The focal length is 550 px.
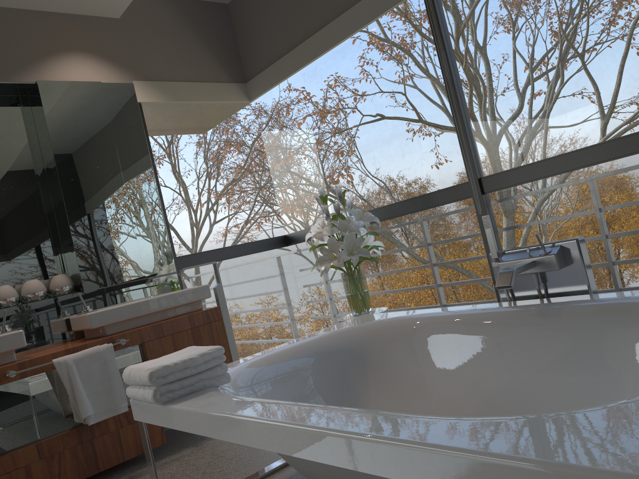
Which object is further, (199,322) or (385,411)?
(199,322)

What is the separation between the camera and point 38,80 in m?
3.39

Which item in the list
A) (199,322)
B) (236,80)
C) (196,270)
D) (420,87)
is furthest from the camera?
(196,270)

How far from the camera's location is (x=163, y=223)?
3.77m

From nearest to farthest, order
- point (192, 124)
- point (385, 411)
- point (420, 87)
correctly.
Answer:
point (385, 411) → point (420, 87) → point (192, 124)

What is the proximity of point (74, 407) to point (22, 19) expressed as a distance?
2380 mm

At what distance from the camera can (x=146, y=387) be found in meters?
1.99

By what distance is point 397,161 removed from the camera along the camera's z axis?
18.2ft

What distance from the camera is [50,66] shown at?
349 centimetres

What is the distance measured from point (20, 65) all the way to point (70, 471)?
7.76ft

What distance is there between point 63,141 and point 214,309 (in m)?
1.40

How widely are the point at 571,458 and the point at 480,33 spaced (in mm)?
4559

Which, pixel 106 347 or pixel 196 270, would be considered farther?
pixel 196 270

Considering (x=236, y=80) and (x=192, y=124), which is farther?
(x=192, y=124)

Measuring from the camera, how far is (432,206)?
3.29 meters

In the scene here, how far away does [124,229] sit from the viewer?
11.7 ft

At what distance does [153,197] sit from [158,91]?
774 mm

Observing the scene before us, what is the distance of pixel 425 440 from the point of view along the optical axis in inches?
41.0

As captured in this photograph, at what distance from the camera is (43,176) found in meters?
3.54

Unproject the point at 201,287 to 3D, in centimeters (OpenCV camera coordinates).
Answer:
(-73, 33, 342)

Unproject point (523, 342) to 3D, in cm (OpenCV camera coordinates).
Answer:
(77, 41, 208)

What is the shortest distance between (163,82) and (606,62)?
320cm

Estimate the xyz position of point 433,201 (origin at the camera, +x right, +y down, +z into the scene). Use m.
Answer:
(0.68, -0.19, 3.28)
